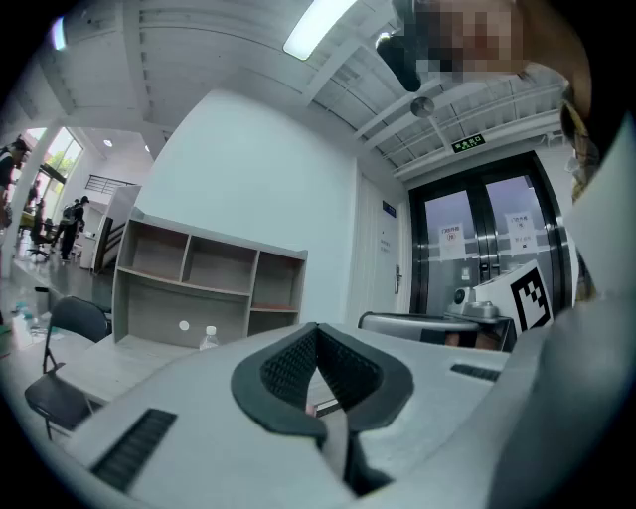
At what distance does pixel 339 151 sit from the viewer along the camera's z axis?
1254 mm

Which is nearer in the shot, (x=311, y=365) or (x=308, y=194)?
(x=311, y=365)

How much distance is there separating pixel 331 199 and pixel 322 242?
0.363 meters

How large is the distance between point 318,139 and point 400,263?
165.3cm

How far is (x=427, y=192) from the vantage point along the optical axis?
1910 mm

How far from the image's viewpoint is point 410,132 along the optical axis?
4.198ft

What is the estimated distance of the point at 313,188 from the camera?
1.052m

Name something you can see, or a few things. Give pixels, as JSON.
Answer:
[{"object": "bottle", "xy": [210, 339]}]

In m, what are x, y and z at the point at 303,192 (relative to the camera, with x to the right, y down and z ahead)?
(-0.097, -0.433, 1.003)

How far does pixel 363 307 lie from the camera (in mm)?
1281

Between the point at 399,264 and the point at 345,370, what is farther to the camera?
the point at 399,264

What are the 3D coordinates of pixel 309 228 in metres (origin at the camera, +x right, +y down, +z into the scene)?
(-0.053, -0.177, 1.008)

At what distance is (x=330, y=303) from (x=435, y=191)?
7.413 feet

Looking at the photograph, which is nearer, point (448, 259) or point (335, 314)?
point (335, 314)

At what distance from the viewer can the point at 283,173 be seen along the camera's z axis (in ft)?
3.041

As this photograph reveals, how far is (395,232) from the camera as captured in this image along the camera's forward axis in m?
1.714

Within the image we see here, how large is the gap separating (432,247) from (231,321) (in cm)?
236.9

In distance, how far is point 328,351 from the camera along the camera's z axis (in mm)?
91
